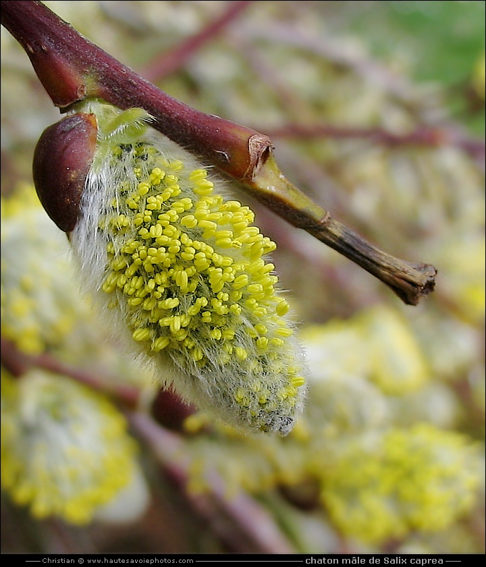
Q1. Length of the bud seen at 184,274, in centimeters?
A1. About 2.7 centimeters.

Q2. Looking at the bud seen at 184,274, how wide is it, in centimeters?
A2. About 1.2 centimeters.

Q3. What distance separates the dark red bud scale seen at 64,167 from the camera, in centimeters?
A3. About 6.6 centimeters.

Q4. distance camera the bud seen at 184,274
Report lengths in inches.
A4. About 2.5 inches.

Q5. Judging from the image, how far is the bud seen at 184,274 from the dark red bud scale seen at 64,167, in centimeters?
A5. About 1.2 centimeters.

